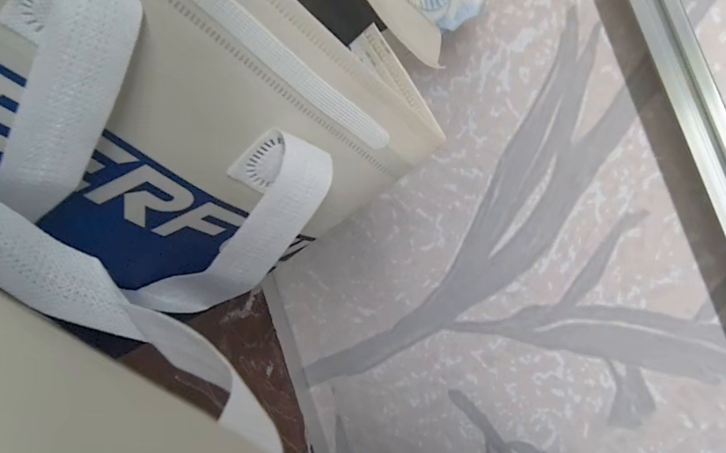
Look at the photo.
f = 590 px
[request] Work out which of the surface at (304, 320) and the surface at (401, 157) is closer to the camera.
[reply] The surface at (401, 157).
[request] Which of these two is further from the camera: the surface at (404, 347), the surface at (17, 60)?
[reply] The surface at (404, 347).
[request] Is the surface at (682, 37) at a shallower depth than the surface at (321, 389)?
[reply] Yes.
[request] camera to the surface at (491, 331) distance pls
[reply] 484mm.
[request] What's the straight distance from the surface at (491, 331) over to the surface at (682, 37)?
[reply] 251mm.
